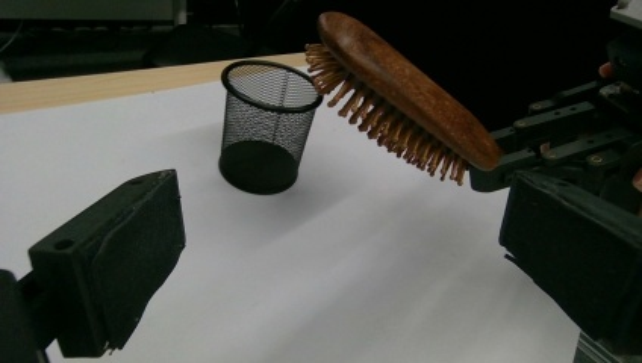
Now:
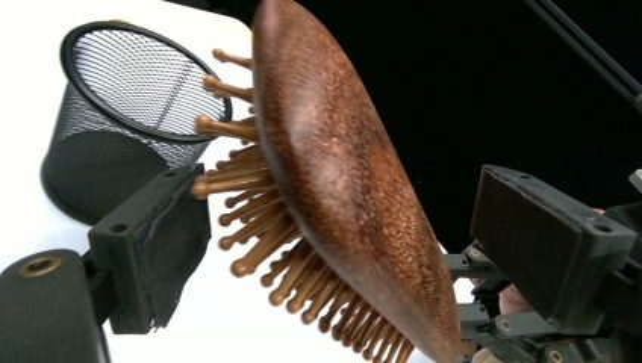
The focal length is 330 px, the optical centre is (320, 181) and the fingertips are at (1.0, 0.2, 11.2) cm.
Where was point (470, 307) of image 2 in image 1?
[520, 151]
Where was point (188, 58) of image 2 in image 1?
[288, 70]
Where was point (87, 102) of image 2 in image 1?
[237, 98]
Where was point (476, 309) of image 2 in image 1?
[524, 151]
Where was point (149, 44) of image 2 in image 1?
[263, 66]
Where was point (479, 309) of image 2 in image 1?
[527, 151]
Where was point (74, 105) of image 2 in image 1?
[231, 105]
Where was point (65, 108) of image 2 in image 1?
[226, 112]
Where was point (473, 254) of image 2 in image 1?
[519, 124]
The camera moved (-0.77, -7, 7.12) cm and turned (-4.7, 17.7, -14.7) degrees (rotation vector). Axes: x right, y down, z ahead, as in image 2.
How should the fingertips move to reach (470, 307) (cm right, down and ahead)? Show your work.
In image 1: (520, 151)
Lens distortion: small
With the camera's turn undone = (520, 151) rotated by (4.7, -17.7, 14.7) degrees = (405, 163)
Parallax in y = 163 − 307 = -144 px
Pixels from centre = 163 − 181 = -18 px
Depth = (focal length × move down − pixels from centre × move ahead) ÷ parallax = (330 × (-7) − (-18) × 7.12) ÷ (-144) = (-2310 − (-128.16)) ÷ (-144) = -2181.84 ÷ (-144) = 15.2 cm
Right of the camera = (x − centre x) × depth ÷ focal length = (470 − 320) × 15.2 ÷ 330 = 6.9 cm
Down from the camera = (y − centre y) × depth ÷ focal length = (307 − 181) × 15.2 ÷ 330 = 5.8 cm
Offset = (right, down, depth) − fingertips = (6.9, 5.8, 15.2) − (1.0, 0.2, 11.2) = (5.9, 5.6, 4.0) cm
Between the fingers? no
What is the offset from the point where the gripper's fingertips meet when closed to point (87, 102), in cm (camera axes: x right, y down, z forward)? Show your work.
In image 1: (237, 98)
Lens distortion: small
With the camera's turn undone = (237, 98) rotated by (4.7, -17.7, 14.7) degrees = (145, 20)
Parallax in y = 20 − 102 = -82 px
Pixels from centre = 20 − 181 = -161 px
Depth = (focal length × move down − pixels from centre × move ahead) ÷ parallax = (330 × (-7) − (-161) × 7.12) ÷ (-82) = (-2310 − (-1146.32)) ÷ (-82) = -1163.68 ÷ (-82) = 14.2 cm
Right of the camera = (x − centre x) × depth ÷ focal length = (87 − 320) × 14.2 ÷ 330 = -10.0 cm
Down from the camera = (y − centre y) × depth ÷ focal length = (102 − 181) × 14.2 ÷ 330 = -3.4 cm
Offset = (right, down, depth) − fingertips = (-10.0, -3.4, 14.2) − (1.0, 0.2, 11.2) = (-11.0, -3.6, 3.0) cm
Between the fingers? no
